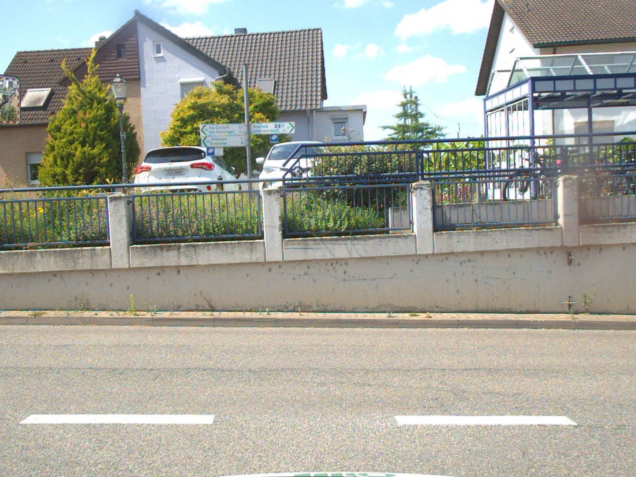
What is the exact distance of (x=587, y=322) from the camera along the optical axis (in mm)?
10777

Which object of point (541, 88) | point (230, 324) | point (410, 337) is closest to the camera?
point (410, 337)

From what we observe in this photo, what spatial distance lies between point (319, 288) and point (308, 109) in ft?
65.8

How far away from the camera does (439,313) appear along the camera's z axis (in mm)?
10931

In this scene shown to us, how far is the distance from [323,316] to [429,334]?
1.73 metres

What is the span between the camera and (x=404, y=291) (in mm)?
10989

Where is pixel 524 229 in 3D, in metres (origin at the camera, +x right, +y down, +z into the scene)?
(3.54, -0.15, 11.01)

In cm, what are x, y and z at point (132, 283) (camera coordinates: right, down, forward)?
(-311, 72, 1074)

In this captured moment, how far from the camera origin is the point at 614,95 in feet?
55.0

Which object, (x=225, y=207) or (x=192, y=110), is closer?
(x=225, y=207)

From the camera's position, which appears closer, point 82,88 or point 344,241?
point 344,241

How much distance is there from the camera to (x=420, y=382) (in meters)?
6.74

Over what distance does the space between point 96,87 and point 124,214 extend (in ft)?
59.8

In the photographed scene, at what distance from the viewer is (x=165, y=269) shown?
1075cm

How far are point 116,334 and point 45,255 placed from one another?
2065mm

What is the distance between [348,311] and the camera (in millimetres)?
10905

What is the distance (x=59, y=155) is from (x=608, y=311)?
2164 cm

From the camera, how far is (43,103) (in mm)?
31643

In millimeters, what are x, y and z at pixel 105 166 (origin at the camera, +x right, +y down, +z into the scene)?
(-8553, -2770, 25780)

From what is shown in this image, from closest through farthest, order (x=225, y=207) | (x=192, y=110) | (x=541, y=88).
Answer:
(x=225, y=207), (x=541, y=88), (x=192, y=110)

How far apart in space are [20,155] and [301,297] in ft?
83.2

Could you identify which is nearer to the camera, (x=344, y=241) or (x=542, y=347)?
(x=542, y=347)

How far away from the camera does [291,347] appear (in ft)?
28.3
